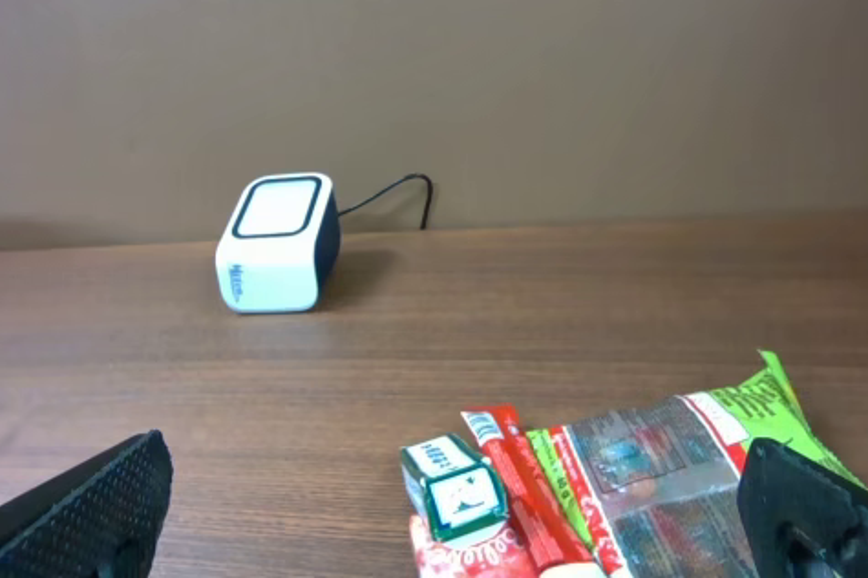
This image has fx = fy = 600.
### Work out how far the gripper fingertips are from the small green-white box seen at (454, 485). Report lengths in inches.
I'd put it at 7.6 inches.

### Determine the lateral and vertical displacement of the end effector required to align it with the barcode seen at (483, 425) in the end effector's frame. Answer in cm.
You'd move 1.4 centimeters to the right and 15.7 centimeters down.

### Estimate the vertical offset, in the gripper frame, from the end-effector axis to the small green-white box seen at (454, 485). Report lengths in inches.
It's 5.6 inches down.

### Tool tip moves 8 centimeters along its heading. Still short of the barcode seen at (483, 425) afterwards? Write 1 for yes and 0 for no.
1

